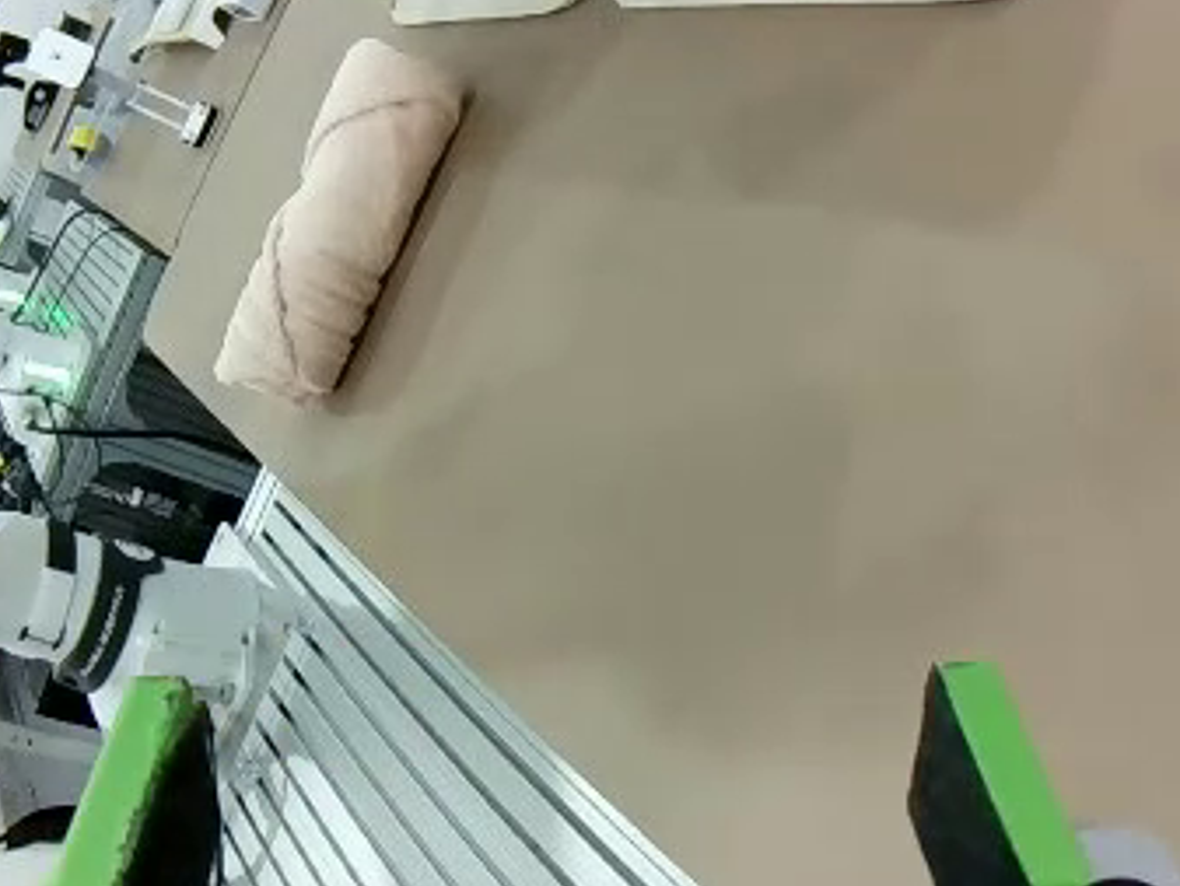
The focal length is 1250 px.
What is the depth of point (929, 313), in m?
0.39
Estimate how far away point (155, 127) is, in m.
2.12
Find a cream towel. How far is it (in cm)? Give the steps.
Location: (386, 120)
Opposite edges: (267, 390), (413, 60)
Apparent size = sqrt((413 - 267)^2 + (390 - 60)^2) = 361 px
Actual size: about 20.7 cm
Distance from the camera = focal length * actual size / apparent size = 1250 * 20.7 / 361 = 71.7 cm
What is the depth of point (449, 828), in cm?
75.6
